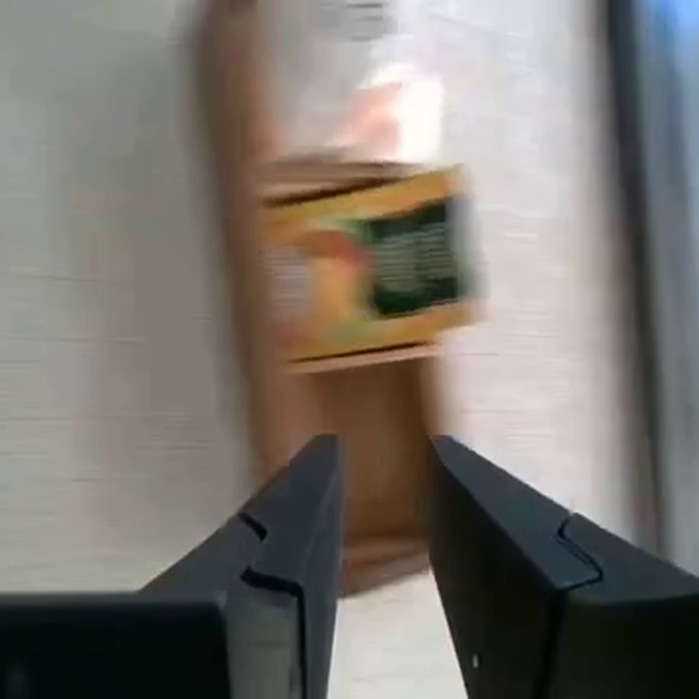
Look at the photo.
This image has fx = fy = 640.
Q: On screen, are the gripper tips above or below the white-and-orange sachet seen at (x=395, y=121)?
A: below
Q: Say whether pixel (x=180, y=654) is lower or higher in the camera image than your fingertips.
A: lower
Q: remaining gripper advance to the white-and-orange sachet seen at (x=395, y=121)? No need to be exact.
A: roughly 16 cm
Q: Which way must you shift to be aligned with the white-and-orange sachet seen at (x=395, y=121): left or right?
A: right
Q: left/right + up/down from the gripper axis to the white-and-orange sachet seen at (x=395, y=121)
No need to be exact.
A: right by 1 cm, up by 5 cm
